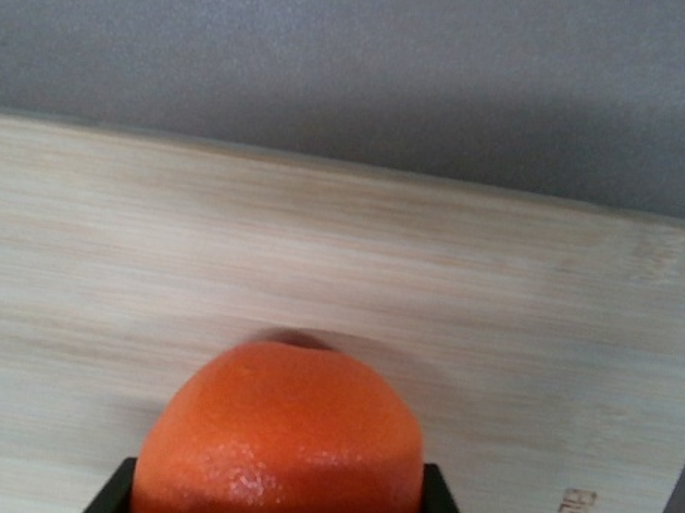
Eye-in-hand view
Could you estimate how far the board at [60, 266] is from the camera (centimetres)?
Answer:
About 15.8 cm.
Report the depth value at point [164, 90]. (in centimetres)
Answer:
About 15.6 cm.
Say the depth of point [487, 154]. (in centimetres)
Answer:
About 16.0 cm.
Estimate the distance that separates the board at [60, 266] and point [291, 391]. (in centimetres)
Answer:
About 7.9 cm.
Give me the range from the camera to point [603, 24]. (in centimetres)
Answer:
About 15.1 cm.
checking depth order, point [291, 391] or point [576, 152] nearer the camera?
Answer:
Point [291, 391].
